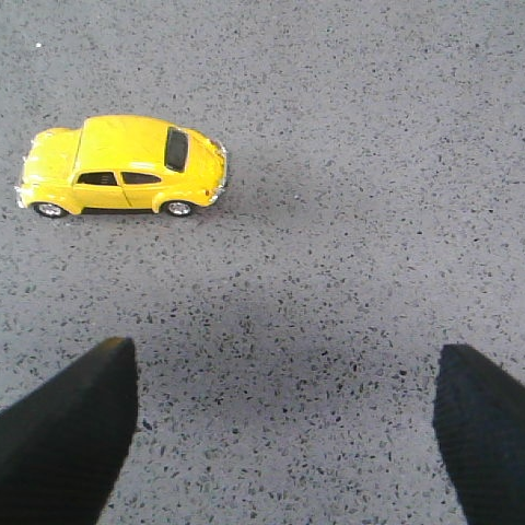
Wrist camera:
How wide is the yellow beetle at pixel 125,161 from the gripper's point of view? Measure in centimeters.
5 cm, roughly.

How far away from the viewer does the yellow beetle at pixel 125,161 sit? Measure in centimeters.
That's 26 cm.

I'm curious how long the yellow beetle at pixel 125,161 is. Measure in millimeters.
Somewhere around 105 mm.

